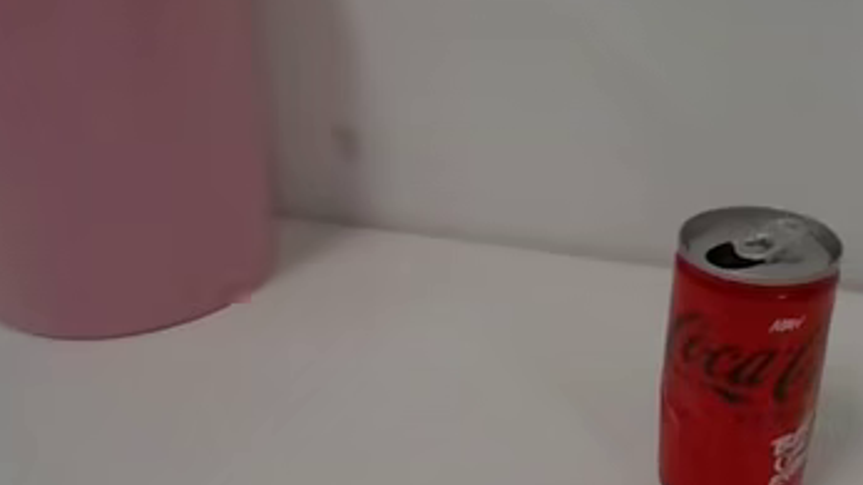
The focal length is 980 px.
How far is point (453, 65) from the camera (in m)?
0.492
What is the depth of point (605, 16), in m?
0.458
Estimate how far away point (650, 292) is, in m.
0.486
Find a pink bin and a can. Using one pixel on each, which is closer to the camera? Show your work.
Pink bin: at (95, 68), depth: about 39.8 cm
Can: at (749, 369), depth: about 30.4 cm
Comparison: 30.4 < 39.8
Closer: can
